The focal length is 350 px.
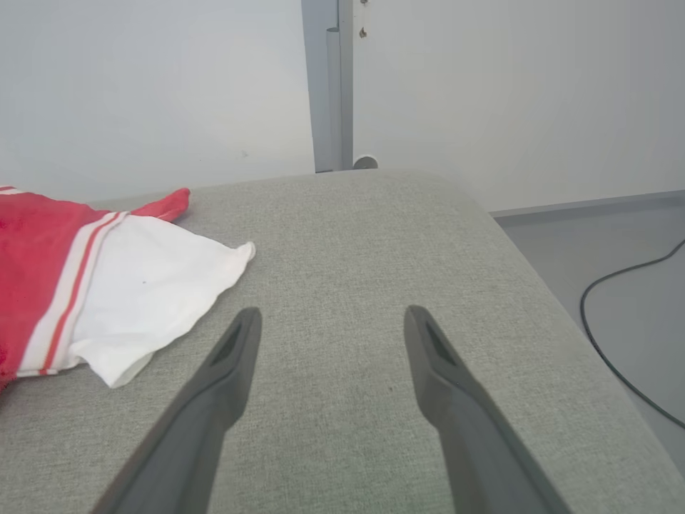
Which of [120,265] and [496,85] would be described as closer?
[120,265]

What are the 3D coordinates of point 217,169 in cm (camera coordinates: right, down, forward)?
(-20.2, -14.1, 55.5)

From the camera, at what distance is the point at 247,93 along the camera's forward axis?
0.495 m

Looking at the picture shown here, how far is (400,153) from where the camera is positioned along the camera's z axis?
69.5cm

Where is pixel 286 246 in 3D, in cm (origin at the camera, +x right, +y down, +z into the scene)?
(-5.0, -0.9, 31.0)

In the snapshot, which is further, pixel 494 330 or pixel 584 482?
pixel 494 330

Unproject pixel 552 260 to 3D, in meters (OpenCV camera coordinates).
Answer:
(0.484, 0.008, 0.831)

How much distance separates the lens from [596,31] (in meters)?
0.621

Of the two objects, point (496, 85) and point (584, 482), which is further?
point (496, 85)

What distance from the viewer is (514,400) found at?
215mm

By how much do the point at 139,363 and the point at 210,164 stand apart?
40.5cm

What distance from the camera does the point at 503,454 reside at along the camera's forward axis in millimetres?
63

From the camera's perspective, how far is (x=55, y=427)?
0.608 ft

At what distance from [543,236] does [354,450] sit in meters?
0.863

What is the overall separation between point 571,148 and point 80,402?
0.937 meters

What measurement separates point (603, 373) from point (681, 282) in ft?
2.585

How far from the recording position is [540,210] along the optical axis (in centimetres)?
88.8

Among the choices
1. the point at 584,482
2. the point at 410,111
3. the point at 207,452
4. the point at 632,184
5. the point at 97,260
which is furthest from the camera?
the point at 632,184

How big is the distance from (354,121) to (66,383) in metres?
0.562

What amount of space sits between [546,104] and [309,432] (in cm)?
76.4

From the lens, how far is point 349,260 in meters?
0.301

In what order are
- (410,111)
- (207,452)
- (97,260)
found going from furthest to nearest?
(410,111), (97,260), (207,452)

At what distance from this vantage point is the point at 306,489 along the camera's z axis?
17.7cm
